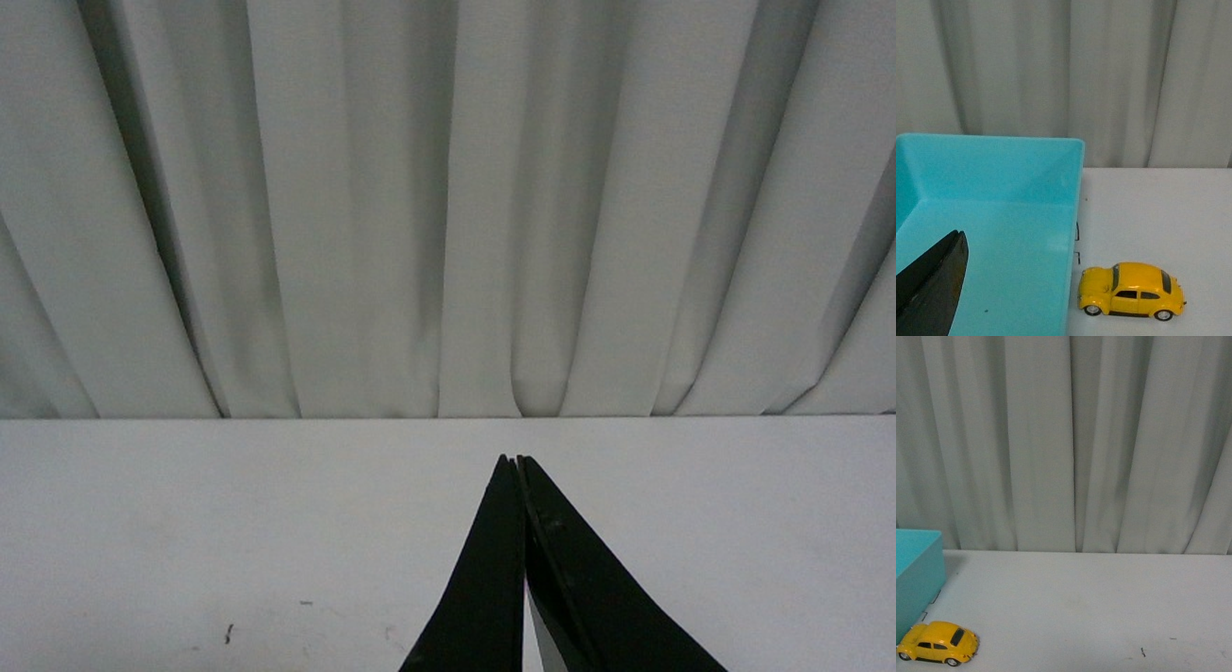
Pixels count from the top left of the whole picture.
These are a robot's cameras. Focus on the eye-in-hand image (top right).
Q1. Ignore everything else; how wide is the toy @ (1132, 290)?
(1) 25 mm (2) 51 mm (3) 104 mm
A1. 2

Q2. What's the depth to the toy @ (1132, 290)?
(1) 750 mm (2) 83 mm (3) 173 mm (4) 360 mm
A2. 4

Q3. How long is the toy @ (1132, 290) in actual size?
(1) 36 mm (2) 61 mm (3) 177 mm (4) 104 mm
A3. 4

